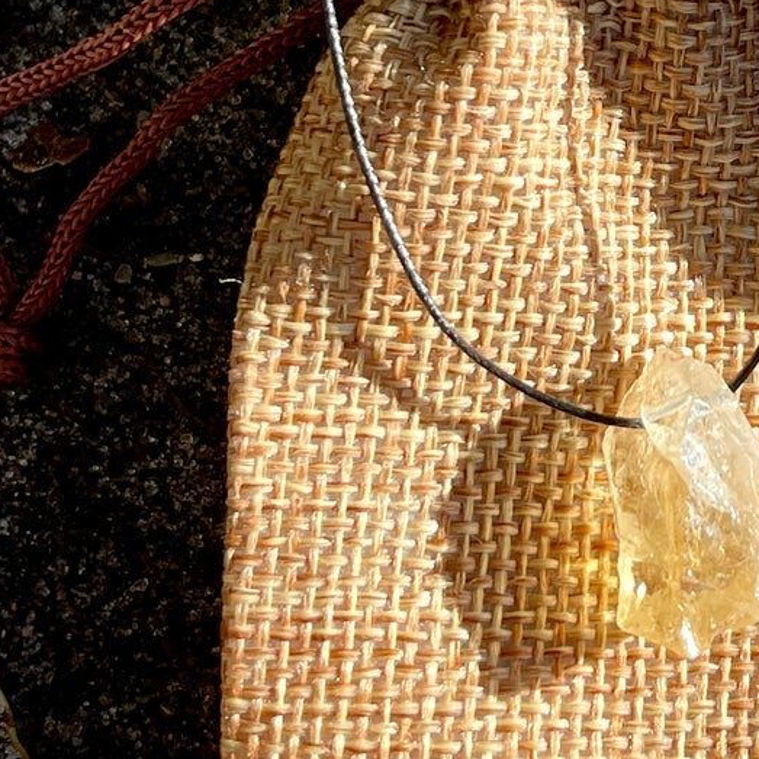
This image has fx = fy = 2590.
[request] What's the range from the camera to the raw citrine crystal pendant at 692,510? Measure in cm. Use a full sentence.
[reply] From the lens, the raw citrine crystal pendant at 692,510 is about 19.2 centimeters away.
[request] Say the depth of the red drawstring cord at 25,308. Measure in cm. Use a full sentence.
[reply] The estimated depth of the red drawstring cord at 25,308 from the camera is 21.3 centimeters.
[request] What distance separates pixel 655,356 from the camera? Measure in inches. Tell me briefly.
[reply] Pixel 655,356 has a depth from the camera of 7.9 inches.
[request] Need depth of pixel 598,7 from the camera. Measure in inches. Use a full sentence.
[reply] The estimated depth of pixel 598,7 from the camera is 8.0 inches.
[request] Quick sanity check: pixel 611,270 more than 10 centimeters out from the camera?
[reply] yes
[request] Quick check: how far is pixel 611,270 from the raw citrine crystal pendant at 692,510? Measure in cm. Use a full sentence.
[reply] Measured point to point, pixel 611,270 and the raw citrine crystal pendant at 692,510 are 2.1 centimeters apart.
